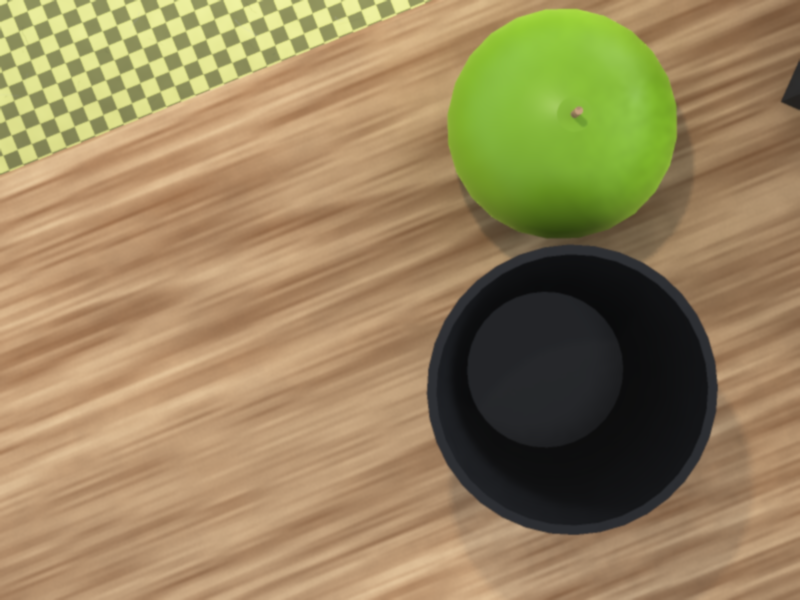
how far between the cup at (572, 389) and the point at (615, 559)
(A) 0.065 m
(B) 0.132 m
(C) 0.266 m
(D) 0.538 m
(A) 0.065 m
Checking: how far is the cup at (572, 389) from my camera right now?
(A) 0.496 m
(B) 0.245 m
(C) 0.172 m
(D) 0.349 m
(A) 0.496 m
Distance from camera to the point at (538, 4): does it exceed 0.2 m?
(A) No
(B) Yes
(B) Yes
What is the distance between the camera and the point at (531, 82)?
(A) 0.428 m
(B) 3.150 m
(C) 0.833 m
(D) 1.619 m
(A) 0.428 m
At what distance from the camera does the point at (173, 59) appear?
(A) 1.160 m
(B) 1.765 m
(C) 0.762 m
(A) 1.160 m
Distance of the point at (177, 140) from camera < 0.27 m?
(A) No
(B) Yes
(A) No
